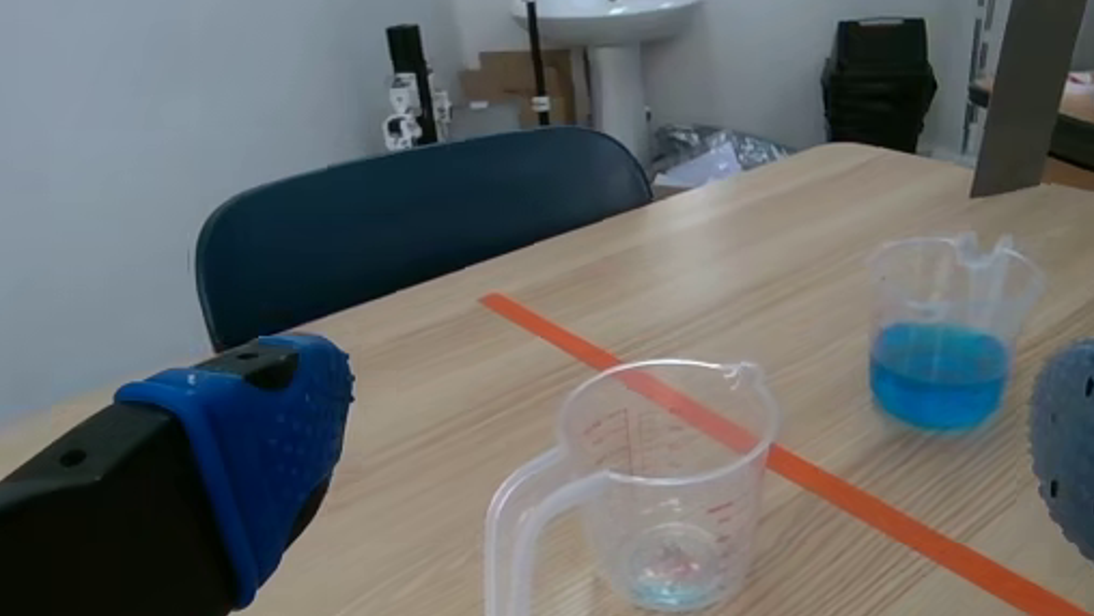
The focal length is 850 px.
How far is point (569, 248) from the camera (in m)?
0.76
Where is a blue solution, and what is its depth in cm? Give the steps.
Position in the image: (940, 375)
Opposite edges: (871, 376), (1006, 376)
Size in pixels = 1006 - 871 = 135 px
Actual size ≈ 7.3 cm
Depth = focal length * actual size / size in pixels = 850 * 7.3 / 135 = 46.0 cm
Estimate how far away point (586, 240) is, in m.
0.77
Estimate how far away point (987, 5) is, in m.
2.61
